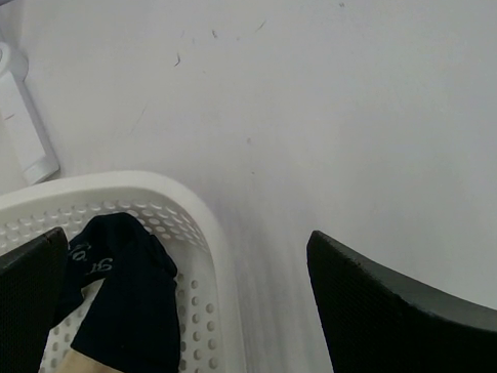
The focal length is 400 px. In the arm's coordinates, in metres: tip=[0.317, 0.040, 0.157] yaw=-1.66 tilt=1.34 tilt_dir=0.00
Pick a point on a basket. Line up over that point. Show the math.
Basket: at (212, 244)
Where the gripper would land: (230, 276)
Gap right in the picture ≈ -0.008 m
Gap up in the picture ≈ 0.016 m
Picture right, in the arm's axes = (cos(yaw), sin(yaw)) = (cos(-1.66), sin(-1.66)) = (-0.089, -0.996)
Picture up, in the arm's axes = (-sin(yaw), cos(yaw)) = (0.996, -0.089)
Move = gap right × picture right + gap up × picture up = -0.008 × (-0.089, -0.996) + 0.016 × (0.996, -0.089) = (0.017, 0.007) m
Target = tip + move = (0.317, 0.040) + (0.017, 0.007) = (0.334, 0.047) m
Length of the move = √(0.017² + 0.007²) = 0.018 m
Lined up to begin with (within 0.02 m)? 0.018 < 0.02, so yes
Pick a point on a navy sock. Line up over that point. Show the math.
Navy sock: at (124, 296)
Where the gripper would land: (230, 276)
Gap right in the picture ≈ -0.075 m
Gap up in the picture ≈ -0.001 m
Picture right, in the arm's axes = (cos(yaw), sin(yaw)) = (cos(-1.66), sin(-1.66)) = (-0.089, -0.996)
Picture up, in the arm's axes = (-sin(yaw), cos(yaw)) = (0.996, -0.089)
Move = gap right × picture right + gap up × picture up = -0.075 × (-0.089, -0.996) + (-0.001) × (0.996, -0.089) = (0.006, 0.075) m
Target = tip + move = (0.317, 0.040) + (0.006, 0.075) = (0.323, 0.115) m
Length of the move = √(0.006² + 0.075²) = 0.075 m
Lined up to begin with (within 0.02 m)? 0.075 ≥ 0.02, so no
